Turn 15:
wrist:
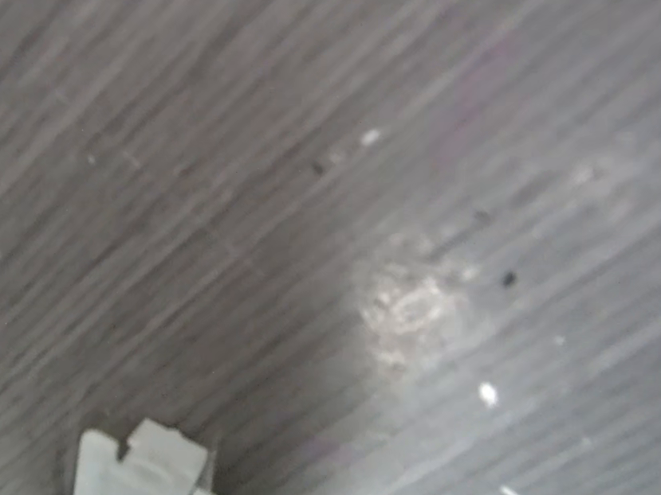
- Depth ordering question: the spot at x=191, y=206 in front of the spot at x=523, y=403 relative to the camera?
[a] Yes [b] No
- [a]
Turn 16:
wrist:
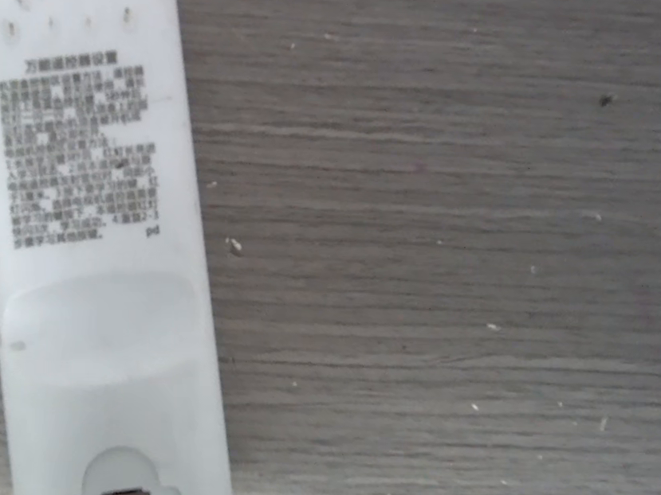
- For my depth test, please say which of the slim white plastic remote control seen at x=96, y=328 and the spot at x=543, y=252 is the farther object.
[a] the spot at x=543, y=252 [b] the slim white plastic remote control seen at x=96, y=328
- [a]
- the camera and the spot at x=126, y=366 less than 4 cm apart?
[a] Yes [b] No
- [b]
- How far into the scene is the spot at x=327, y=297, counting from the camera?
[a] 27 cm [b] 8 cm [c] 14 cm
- [c]
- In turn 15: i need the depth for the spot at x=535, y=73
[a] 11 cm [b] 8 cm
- [b]
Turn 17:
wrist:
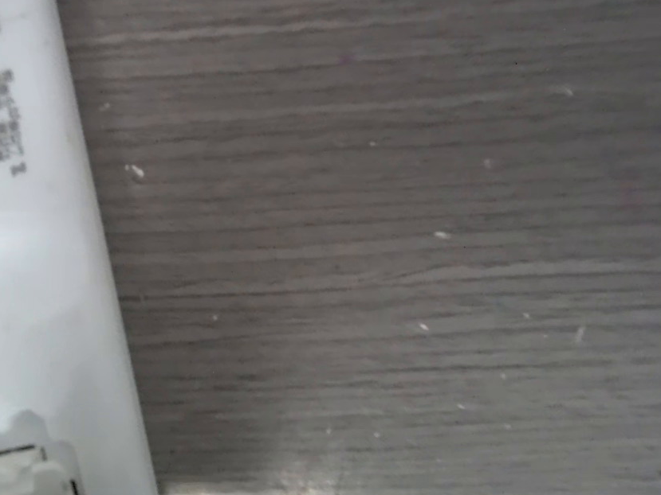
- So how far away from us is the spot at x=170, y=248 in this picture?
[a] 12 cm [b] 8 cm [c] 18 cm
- [a]
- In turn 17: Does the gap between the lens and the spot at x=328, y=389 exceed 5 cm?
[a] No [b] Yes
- [b]
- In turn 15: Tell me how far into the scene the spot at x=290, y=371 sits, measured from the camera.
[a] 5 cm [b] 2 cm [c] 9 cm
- [c]
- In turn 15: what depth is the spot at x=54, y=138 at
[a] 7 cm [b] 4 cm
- [a]
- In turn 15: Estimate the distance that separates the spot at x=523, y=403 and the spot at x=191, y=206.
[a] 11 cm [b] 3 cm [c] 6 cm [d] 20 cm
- [c]
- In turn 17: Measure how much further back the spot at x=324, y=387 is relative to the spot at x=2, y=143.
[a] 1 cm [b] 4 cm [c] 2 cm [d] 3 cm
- [b]
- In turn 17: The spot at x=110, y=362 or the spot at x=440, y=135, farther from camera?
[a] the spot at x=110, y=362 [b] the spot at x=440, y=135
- [b]
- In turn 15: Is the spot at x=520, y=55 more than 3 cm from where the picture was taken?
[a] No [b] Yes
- [b]
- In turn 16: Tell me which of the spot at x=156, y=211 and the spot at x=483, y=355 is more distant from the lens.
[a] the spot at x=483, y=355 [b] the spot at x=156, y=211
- [a]
